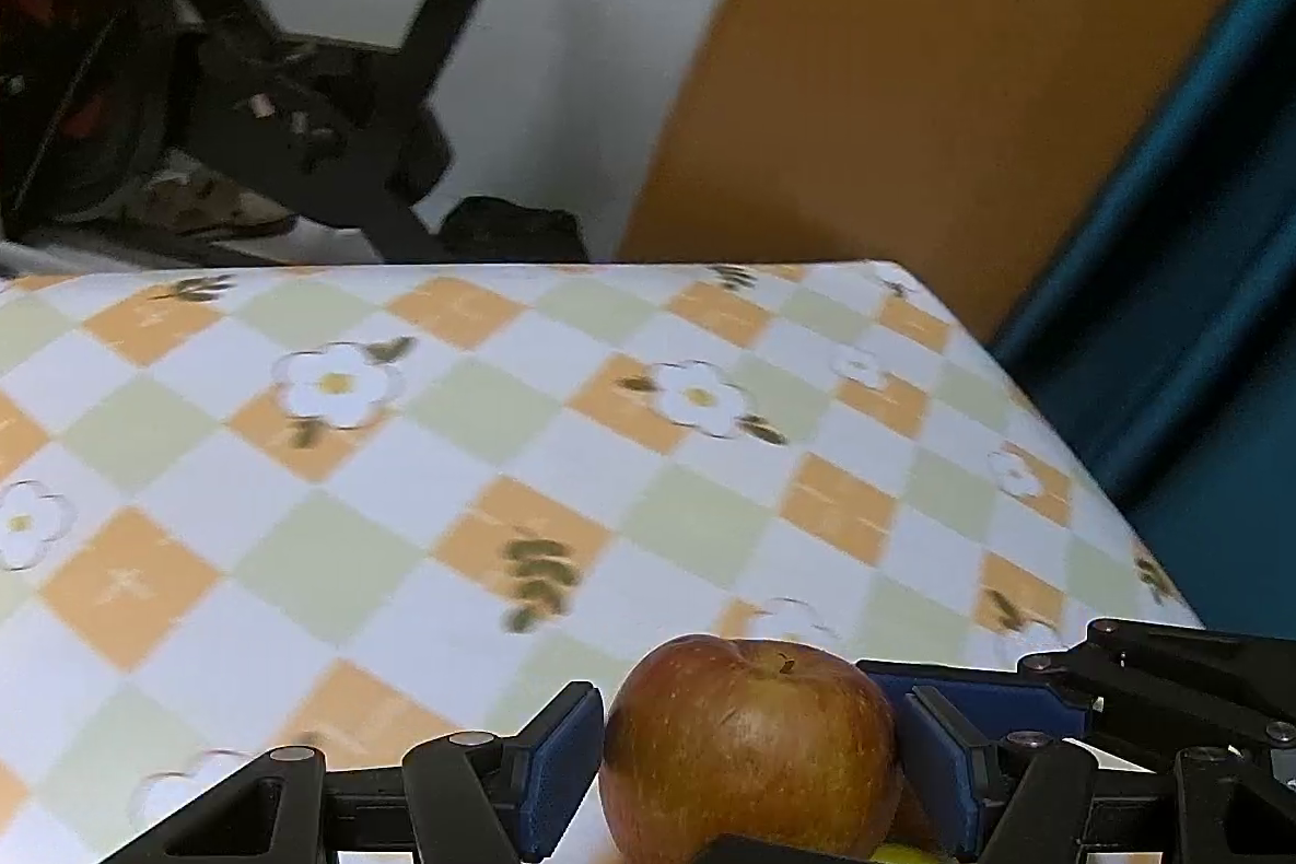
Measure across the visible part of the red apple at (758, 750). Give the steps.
Actual size ≈ 5.5 cm
Endpoints: (600, 793), (891, 714)
Apparent size = sqrt((891 - 600)^2 + (793 - 714)^2) = 302 px
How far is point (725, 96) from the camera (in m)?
0.505
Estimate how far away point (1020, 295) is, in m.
0.621
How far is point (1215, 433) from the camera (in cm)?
49.9
